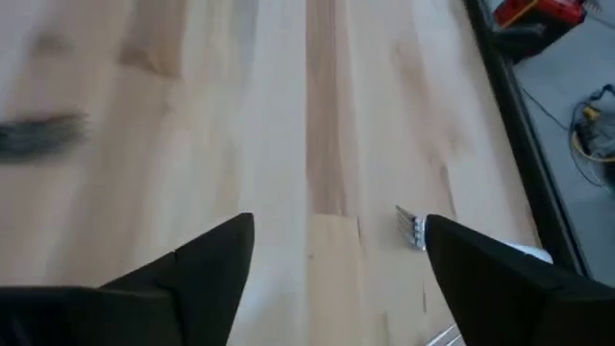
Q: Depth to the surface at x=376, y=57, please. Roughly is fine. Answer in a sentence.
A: As far as I can tell, the surface at x=376, y=57 is 30 cm from the camera.
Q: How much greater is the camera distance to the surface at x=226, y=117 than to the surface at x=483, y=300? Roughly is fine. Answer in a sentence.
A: Along the optical axis, the surface at x=226, y=117 is offset behind the surface at x=483, y=300 by 15 cm.
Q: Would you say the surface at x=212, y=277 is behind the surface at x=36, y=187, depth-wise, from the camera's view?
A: No.
